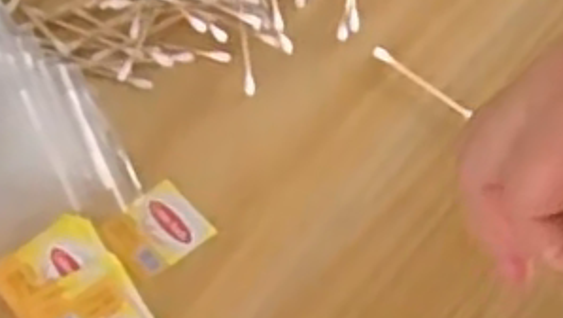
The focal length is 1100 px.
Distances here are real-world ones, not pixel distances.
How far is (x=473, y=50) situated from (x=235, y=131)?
0.135m

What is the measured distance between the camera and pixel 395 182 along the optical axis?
538mm

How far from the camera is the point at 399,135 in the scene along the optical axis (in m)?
0.551

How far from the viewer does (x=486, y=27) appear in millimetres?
589

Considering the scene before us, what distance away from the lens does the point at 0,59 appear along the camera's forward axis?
557 mm

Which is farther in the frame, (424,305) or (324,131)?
(324,131)

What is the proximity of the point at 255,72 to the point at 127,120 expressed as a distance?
0.071 metres

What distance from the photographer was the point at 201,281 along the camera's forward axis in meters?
0.509

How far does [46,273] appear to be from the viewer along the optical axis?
49.6cm

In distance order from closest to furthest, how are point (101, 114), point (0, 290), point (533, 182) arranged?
point (533, 182) → point (0, 290) → point (101, 114)

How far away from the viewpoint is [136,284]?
0.500 metres

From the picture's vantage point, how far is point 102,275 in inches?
19.53

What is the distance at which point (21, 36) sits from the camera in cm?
58.1

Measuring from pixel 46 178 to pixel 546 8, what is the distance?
0.932ft

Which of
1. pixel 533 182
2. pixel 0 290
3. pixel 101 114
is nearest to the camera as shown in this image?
pixel 533 182

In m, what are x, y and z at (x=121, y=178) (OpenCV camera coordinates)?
(-0.077, 0.010, 0.533)

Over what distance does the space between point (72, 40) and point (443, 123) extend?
19.7cm

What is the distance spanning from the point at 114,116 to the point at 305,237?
0.375 ft

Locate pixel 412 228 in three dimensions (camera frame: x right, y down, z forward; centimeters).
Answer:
(6.2, 3.3, 51.7)

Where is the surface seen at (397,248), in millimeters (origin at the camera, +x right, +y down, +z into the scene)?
(55, 42, 513)

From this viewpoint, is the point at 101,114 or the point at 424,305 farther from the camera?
the point at 101,114

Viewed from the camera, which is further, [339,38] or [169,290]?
[339,38]

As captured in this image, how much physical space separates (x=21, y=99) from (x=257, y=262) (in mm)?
142
